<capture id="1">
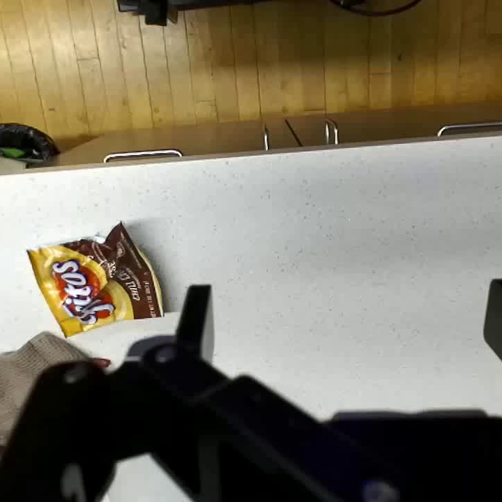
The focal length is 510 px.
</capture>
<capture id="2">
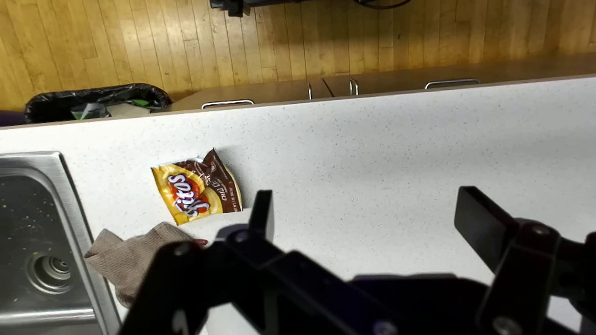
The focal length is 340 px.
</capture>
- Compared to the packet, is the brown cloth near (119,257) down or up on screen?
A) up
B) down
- B
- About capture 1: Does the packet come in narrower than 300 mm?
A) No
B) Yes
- B
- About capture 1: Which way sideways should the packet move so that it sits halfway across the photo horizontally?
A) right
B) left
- A
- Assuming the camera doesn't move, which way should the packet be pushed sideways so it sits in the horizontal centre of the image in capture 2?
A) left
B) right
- B
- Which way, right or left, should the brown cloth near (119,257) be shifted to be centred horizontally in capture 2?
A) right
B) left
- A
